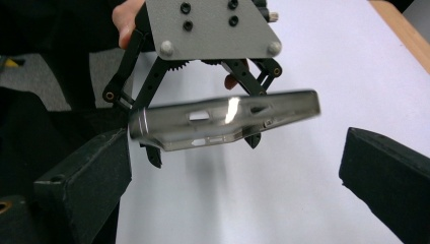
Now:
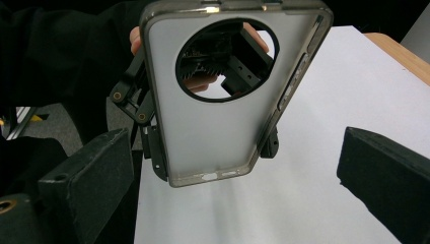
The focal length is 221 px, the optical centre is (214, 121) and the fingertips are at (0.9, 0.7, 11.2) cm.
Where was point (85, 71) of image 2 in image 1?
[64, 20]
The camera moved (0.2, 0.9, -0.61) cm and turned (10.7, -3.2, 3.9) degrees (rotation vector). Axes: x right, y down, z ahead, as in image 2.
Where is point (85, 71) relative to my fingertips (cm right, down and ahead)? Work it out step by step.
Same point in image 1: (64, 20)
Lens distortion: small
Corrected for the turn = (64, 20) rotated by (-10.7, 3.2, -3.9) degrees = (85, 78)
Shift in y = 78 - 71 = 7 px, too small to triangulate
Estimated depth ≈ 28.7 cm
Right of the camera = (x - centre x) · depth / focal length = (85 - 214) · 28.7 / 221 = -16.8 cm
Down from the camera = (y - centre y) · depth / focal length = (71 - 121) · 28.7 / 221 = -6.5 cm
From the fingertips = (right, down, depth) - fingertips = (-16.8, -6.5, 28.7) - (0.9, 0.7, 11.2) = (-17.7, -7.2, 17.5) cm
Between the fingers? no
